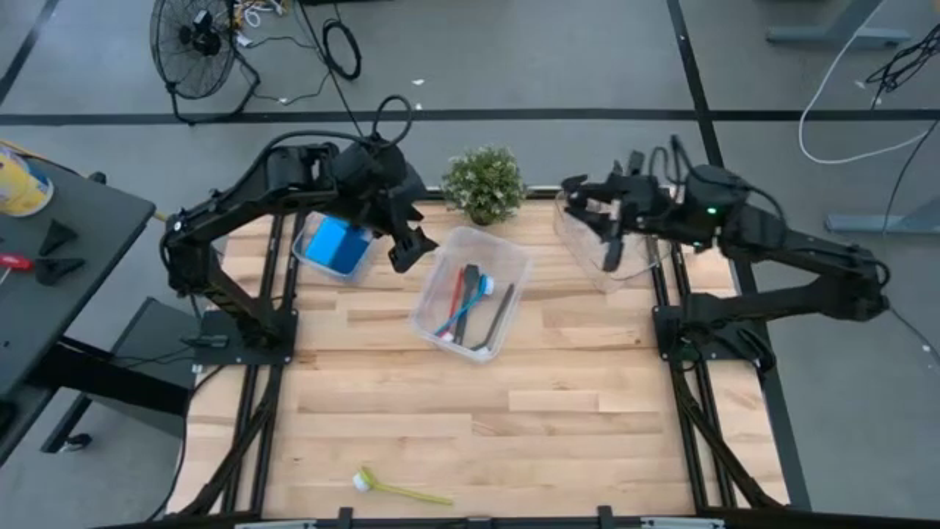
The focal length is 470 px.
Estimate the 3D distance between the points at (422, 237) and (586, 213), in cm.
24.6
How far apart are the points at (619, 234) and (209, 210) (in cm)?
55.7
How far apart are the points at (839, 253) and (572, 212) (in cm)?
37.6
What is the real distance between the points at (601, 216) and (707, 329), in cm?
40.8
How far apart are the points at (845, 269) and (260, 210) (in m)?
0.796
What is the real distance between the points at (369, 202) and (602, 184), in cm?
34.4
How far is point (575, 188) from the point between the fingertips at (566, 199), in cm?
2.0
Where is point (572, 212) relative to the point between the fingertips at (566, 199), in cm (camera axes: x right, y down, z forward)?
0.6, 2.2, -1.2
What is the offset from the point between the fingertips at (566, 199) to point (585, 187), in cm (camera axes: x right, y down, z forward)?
2.7, -1.6, -1.0
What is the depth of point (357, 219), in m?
0.637
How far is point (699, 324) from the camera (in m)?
0.897
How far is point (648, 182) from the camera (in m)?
0.618
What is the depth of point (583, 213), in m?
0.697
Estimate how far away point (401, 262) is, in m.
0.644
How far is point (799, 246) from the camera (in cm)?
65.0
